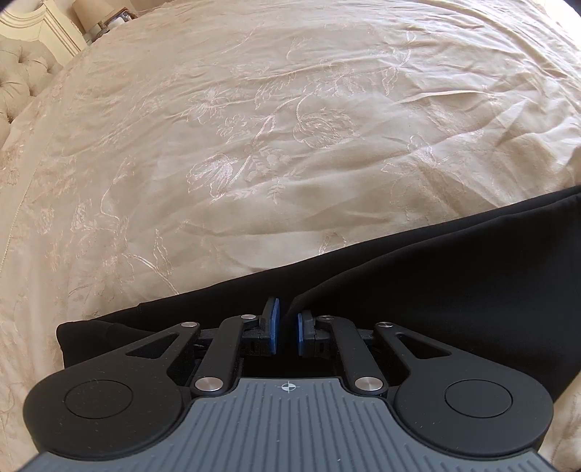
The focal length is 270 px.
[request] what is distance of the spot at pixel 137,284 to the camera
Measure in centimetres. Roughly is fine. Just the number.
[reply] 19
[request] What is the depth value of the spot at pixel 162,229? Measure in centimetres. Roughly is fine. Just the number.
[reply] 21
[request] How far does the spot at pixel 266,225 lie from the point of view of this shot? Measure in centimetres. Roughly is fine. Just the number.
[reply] 19
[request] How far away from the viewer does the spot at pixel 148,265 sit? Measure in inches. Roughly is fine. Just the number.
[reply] 8
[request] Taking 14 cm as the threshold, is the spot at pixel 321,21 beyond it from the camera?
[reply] yes
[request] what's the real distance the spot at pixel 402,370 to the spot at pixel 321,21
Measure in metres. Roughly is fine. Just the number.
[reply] 0.45
